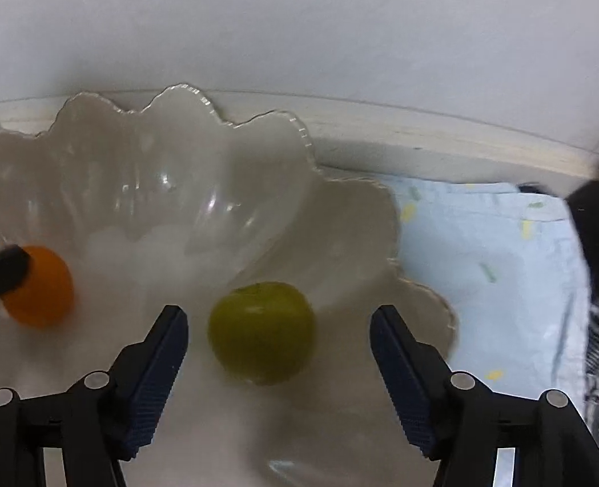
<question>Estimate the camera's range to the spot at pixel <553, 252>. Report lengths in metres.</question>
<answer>Approximately 0.209 m.</answer>
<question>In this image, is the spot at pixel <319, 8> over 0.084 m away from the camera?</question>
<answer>yes</answer>
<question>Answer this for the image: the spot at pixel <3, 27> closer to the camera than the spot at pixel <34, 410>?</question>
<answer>no</answer>
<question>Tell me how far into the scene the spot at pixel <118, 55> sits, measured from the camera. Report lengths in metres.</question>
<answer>It's 0.161 m away.</answer>
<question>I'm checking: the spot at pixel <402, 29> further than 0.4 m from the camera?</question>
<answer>no</answer>
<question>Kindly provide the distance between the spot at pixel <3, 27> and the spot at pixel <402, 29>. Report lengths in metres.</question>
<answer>Somewhere around 0.235 m.</answer>
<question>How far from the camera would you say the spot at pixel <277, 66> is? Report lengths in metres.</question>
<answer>Depth: 0.180 m.</answer>
